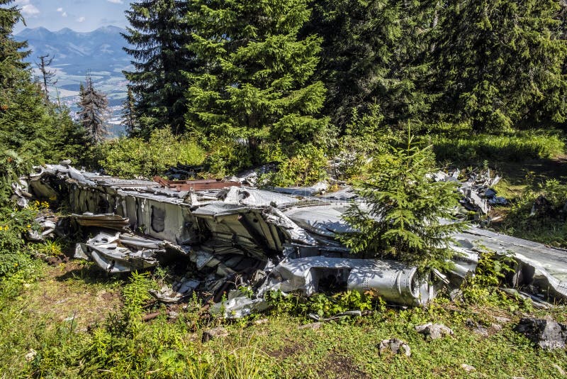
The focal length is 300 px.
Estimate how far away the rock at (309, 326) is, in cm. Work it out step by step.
Edges: (298, 326), (321, 325)
Physical size ~ 29.7 cm
Size in the image = sqrt((321 - 298)**2 + (326 - 325)**2) = 23 px
Distance = focal length * physical size / size in the image = 300 * 29.7 / 23 = 387.4 cm
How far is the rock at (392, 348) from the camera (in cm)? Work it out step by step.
Edges: (377, 347), (411, 350)
Physical size ~ 36.8 cm
Size in the image = sqrt((411 - 377)**2 + (350 - 347)**2) = 34 px
Distance = focal length * physical size / size in the image = 300 * 36.8 / 34 = 324.7 cm
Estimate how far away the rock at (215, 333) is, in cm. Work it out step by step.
Edges: (201, 337), (227, 330)
Physical size ~ 34.8 cm
Size in the image = sqrt((227 - 201)**2 + (337 - 330)**2) = 27 px
Distance = focal length * physical size / size in the image = 300 * 34.8 / 27 = 386.7 cm
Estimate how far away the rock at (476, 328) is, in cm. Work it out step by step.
Edges: (465, 321), (488, 335)
Physical size ~ 32.4 cm
Size in the image = sqrt((488 - 465)**2 + (335 - 321)**2) = 27 px
Distance = focal length * physical size / size in the image = 300 * 32.4 / 27 = 360.0 cm
